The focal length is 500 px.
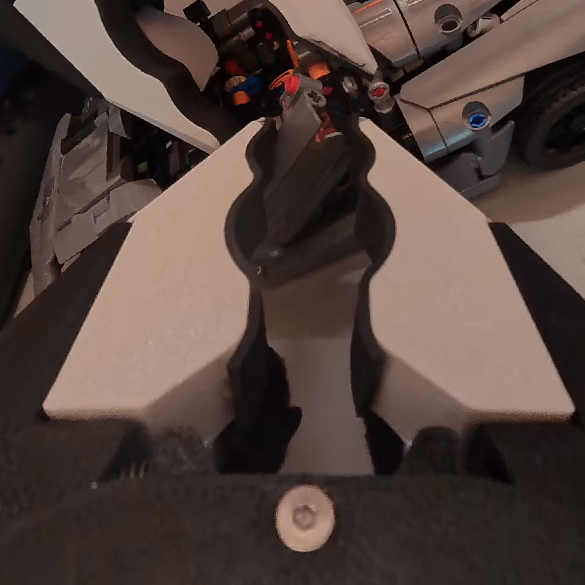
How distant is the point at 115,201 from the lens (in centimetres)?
19.4

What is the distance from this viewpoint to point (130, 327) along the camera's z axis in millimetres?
77

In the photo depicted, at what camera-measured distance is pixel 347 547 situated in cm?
5.5

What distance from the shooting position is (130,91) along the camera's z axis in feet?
0.52

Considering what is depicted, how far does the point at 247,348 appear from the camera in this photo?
0.07 m

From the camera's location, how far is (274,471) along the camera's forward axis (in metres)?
0.19

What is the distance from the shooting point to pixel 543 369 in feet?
0.23
